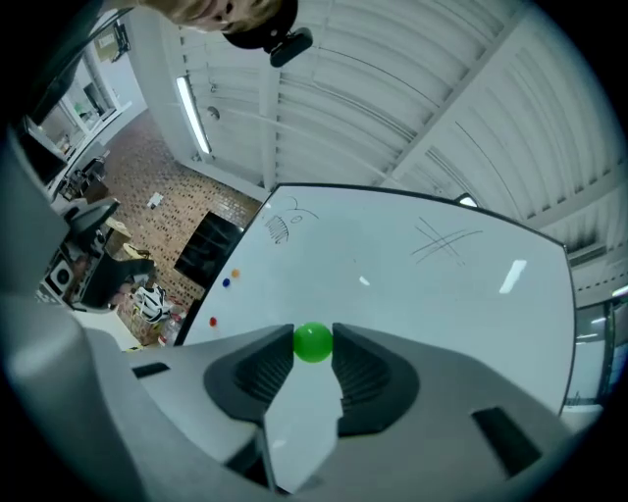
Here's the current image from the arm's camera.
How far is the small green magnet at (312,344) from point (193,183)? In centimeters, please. 320.6 centimeters
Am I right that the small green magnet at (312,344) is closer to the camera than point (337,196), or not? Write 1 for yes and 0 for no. 1
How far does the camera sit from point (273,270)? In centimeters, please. 39.9 centimeters
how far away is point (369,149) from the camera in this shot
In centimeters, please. 130.0 centimeters
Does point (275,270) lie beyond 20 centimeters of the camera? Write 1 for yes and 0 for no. 1
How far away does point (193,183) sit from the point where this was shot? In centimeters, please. 210.8 centimeters
